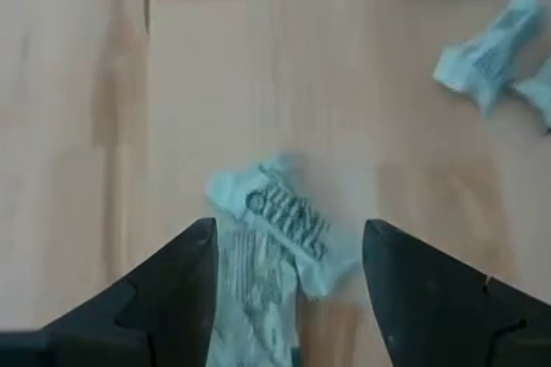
Prompt: What's the left-right and up-down distance between where the gripper is pointing and the crumpled sachet at pixel <268, 252>?
A: left 0.4 centimetres, then down 2.8 centimetres
B: left 0.4 centimetres, then up 2.8 centimetres
Response: A

